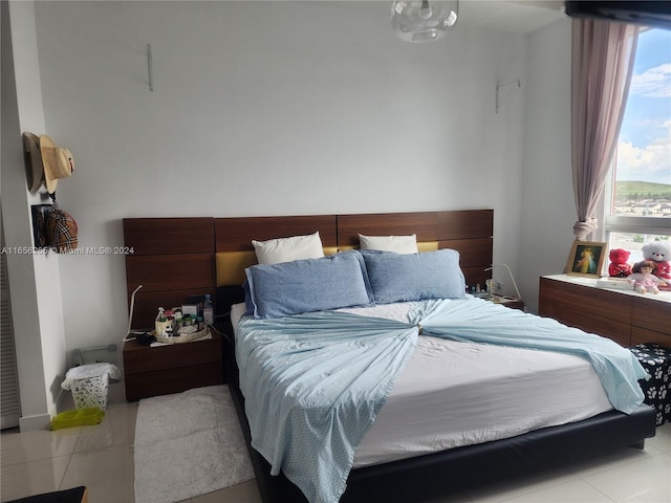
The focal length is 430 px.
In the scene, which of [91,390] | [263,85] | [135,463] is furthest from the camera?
[263,85]

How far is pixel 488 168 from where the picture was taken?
153 inches

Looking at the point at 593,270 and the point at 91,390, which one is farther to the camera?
the point at 593,270

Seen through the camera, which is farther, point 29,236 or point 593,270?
point 593,270

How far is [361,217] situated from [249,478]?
2.09 m

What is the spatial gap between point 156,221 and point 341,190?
1411 mm

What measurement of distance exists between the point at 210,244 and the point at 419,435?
204 cm

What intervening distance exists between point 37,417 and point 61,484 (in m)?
0.66

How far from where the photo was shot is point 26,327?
2.37 metres

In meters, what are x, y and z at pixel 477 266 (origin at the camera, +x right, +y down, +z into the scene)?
(1.29, 0.14, 3.87)

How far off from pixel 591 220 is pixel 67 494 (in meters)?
3.56

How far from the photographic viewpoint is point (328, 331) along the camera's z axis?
237 cm

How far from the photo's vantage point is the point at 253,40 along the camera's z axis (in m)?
3.11

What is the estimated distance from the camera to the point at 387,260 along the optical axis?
3.09m

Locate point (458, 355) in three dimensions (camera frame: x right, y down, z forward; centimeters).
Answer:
(58, 49, 200)

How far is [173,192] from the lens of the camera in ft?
9.96

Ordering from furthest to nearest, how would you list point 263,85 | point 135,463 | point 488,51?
point 488,51 > point 263,85 > point 135,463

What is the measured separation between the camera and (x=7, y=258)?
2.33 meters

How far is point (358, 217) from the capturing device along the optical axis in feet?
11.4

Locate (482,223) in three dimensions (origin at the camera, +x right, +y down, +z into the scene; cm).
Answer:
(133, -25, 385)

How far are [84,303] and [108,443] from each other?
1.05m

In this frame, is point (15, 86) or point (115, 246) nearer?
point (15, 86)

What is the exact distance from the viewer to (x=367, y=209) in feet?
11.6
